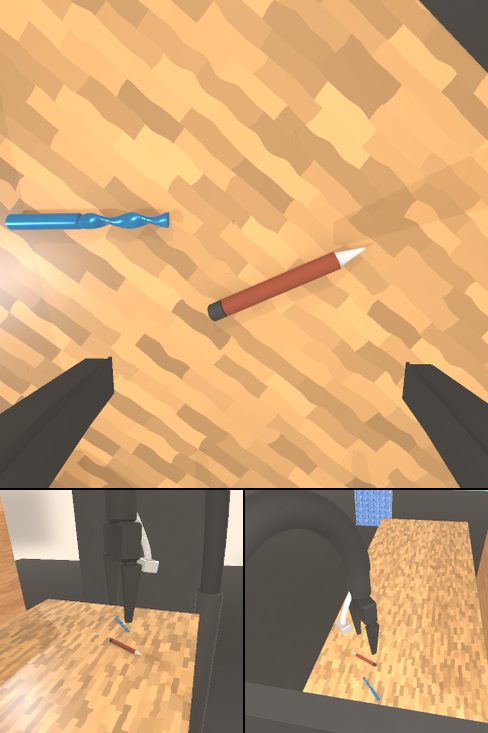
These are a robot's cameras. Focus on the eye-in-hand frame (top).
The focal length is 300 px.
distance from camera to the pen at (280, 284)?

6.5 in

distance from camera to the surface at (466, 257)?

6.4 in

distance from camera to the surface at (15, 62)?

6.3 in

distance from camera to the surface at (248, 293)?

6.6 in

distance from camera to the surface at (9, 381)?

7.9 in

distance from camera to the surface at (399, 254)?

6.5 in

